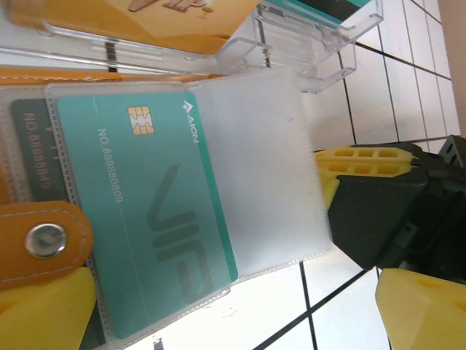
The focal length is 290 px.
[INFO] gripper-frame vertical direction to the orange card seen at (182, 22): Up
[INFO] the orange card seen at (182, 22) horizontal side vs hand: Left
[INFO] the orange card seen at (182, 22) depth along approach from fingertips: 6.6 centimetres
